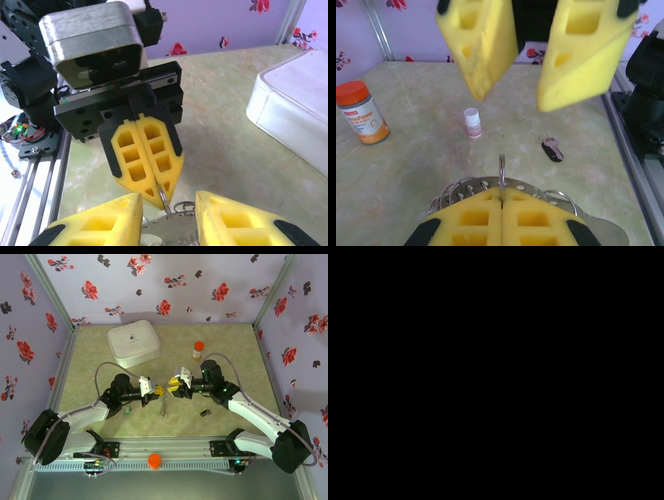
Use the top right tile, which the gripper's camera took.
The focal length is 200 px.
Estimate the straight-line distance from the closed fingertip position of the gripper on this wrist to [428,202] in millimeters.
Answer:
223

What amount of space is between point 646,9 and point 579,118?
0.398 m

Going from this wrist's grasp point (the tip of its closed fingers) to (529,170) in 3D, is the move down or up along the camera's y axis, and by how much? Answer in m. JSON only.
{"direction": "down", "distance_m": 0.045}

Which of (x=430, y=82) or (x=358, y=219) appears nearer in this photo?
(x=358, y=219)

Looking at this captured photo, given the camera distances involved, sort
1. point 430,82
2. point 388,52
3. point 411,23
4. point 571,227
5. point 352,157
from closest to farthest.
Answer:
1. point 571,227
2. point 352,157
3. point 430,82
4. point 411,23
5. point 388,52

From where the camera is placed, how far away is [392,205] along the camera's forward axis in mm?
277

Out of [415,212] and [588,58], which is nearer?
[588,58]

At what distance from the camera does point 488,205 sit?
0.241ft

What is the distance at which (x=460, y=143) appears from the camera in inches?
14.49

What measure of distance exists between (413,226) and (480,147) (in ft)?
0.514

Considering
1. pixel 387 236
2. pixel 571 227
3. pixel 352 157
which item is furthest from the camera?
pixel 352 157

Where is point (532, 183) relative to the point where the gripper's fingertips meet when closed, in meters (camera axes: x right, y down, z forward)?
(0.046, 0.059, 0.199)

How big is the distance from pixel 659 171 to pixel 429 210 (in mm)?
338

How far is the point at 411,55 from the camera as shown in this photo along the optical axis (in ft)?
2.499

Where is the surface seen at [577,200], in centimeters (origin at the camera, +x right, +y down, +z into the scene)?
(10.4, 10.4, 26.9)

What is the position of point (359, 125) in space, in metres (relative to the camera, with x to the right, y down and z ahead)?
(-0.245, 0.005, 0.347)

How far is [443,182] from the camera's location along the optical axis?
304 mm

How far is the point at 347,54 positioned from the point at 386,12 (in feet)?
0.635

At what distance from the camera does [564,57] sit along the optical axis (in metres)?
0.067

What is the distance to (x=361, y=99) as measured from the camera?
32.9 cm

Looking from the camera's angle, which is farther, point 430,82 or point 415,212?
point 430,82

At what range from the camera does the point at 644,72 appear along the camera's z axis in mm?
312

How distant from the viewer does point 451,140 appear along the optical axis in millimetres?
376

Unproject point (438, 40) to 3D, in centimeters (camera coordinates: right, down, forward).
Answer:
(-21.7, -29.1, 70.9)

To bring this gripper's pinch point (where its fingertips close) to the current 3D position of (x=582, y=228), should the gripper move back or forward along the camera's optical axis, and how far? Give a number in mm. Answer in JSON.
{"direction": "back", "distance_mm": 36}

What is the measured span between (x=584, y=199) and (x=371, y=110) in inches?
14.50

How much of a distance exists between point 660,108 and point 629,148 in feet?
0.269
